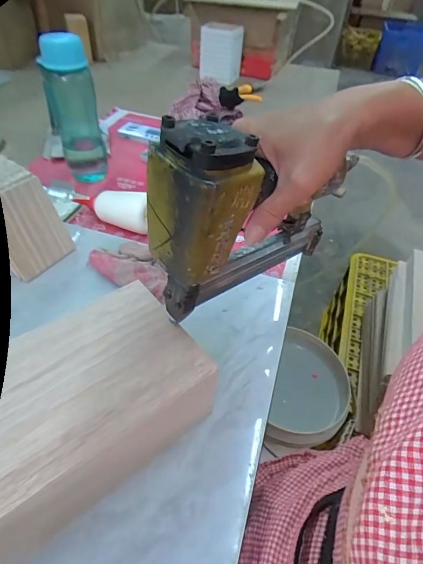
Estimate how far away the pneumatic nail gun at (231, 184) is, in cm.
29.1
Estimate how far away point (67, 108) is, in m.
0.587
